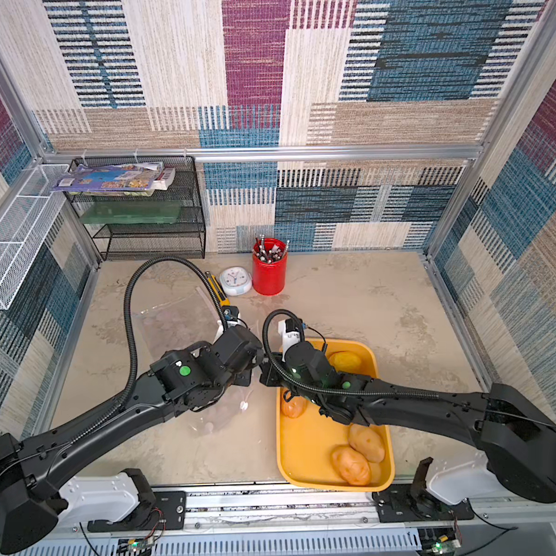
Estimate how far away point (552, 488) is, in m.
0.425
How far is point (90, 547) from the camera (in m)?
0.704
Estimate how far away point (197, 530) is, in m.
0.729
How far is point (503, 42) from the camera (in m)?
0.781
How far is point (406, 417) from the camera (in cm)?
52.9
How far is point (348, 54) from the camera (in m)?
0.785
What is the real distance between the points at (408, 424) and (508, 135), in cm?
81.2
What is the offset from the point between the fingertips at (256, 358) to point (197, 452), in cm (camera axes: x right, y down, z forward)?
-14.1, 22.3, 0.7
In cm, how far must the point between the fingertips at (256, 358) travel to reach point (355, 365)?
27.5
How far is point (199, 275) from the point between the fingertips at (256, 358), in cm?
29.1
